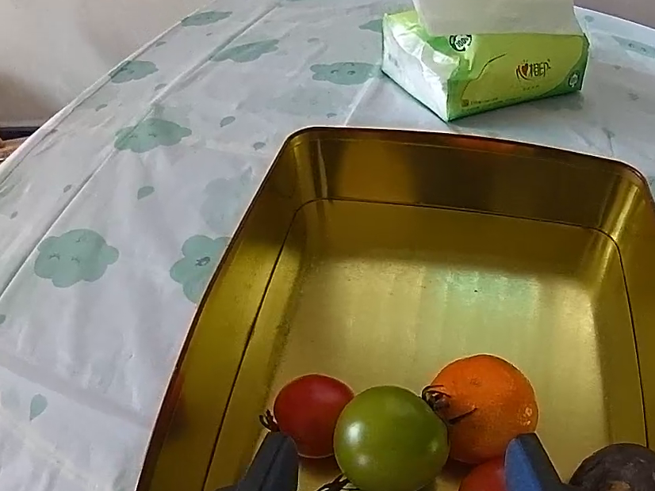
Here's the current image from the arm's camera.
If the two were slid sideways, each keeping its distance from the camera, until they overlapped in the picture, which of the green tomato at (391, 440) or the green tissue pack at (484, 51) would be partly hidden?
the green tissue pack
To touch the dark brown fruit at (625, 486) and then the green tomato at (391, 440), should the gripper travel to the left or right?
left
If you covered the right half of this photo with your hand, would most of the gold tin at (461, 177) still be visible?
no
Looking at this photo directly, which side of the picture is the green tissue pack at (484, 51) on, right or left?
right
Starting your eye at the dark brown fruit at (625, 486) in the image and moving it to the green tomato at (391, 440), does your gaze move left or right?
left
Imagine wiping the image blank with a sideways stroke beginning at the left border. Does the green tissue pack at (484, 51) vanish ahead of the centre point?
no
